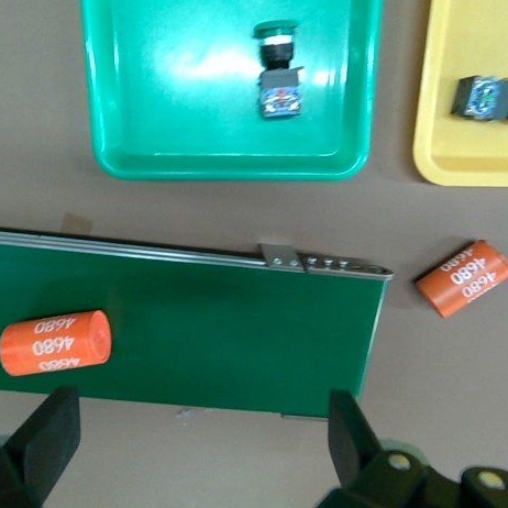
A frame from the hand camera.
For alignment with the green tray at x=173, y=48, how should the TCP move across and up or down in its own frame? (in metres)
left: 0.044 / up: 0.211
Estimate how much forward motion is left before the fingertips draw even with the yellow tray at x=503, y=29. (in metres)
0.244
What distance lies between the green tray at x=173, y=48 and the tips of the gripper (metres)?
0.326
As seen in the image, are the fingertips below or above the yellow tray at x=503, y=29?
below
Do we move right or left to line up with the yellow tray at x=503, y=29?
right
